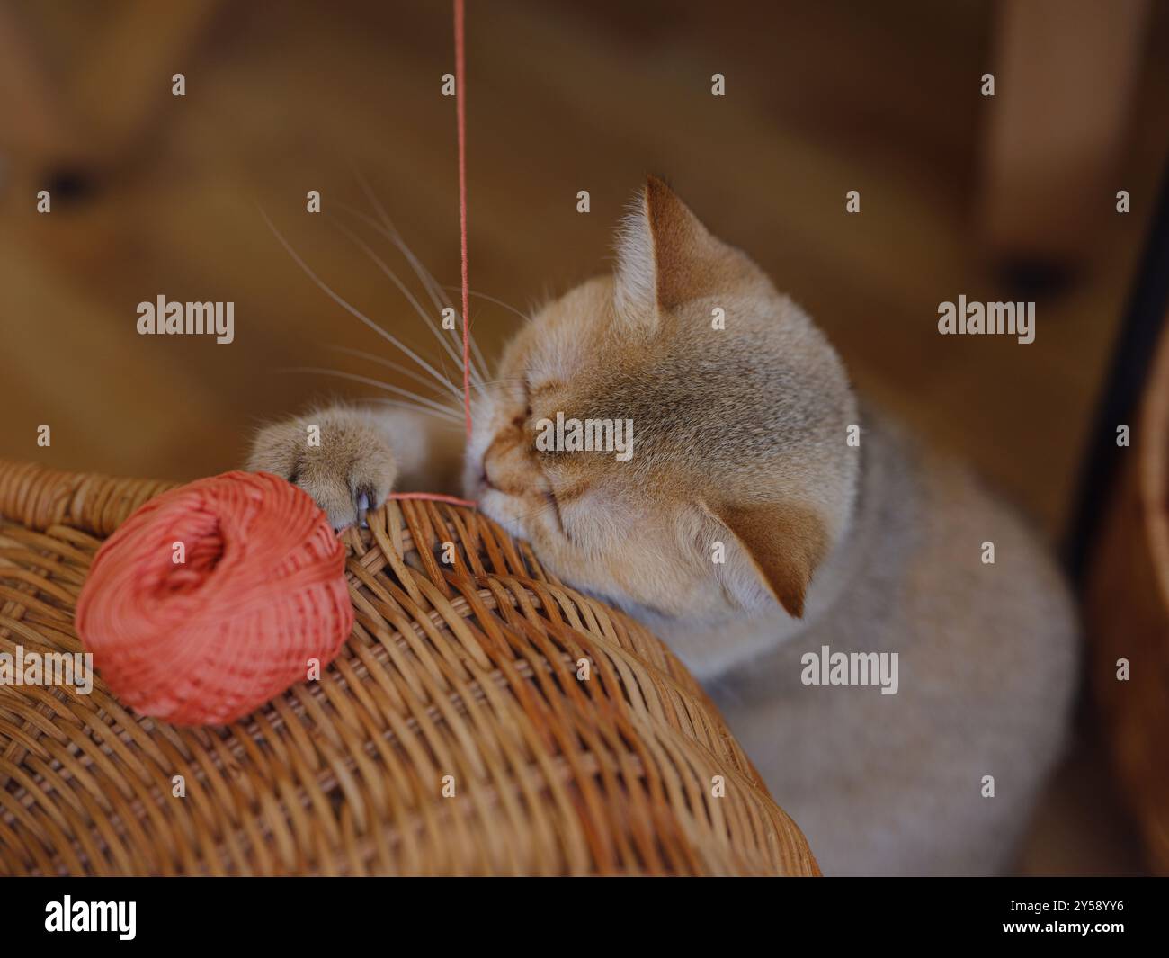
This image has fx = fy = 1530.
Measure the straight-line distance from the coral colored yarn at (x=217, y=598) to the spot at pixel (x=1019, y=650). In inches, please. 11.4
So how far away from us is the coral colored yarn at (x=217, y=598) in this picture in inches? 13.9
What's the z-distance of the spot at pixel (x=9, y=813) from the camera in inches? 14.4
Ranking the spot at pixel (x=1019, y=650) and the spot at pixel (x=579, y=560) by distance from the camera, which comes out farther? spot at pixel (x=1019, y=650)
